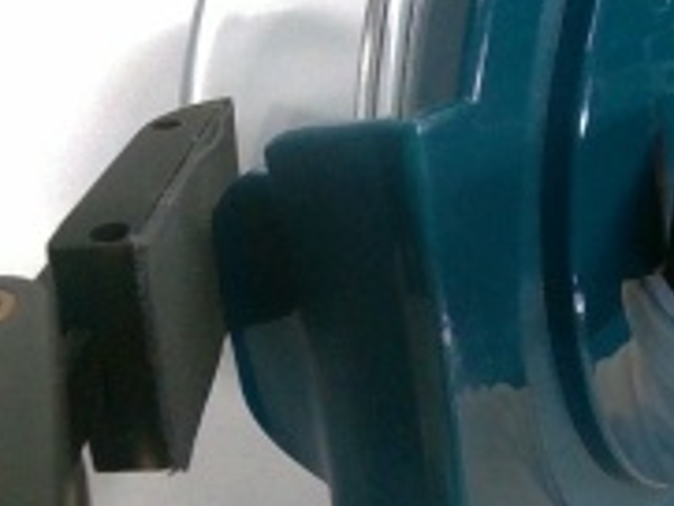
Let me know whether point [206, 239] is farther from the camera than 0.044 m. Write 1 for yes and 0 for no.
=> 1
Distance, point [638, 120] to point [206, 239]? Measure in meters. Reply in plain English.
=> The direct distance between point [638, 120] and point [206, 239] works out to 0.055 m.
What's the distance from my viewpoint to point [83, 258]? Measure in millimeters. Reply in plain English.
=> Looking through the camera, point [83, 258] is about 75 mm away.
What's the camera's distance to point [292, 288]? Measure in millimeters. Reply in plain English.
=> Point [292, 288] lies at roughly 93 mm from the camera.
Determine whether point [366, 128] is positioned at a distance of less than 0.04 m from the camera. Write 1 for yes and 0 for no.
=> 0
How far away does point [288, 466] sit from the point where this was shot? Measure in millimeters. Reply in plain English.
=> The estimated depth of point [288, 466] from the camera is 159 mm.
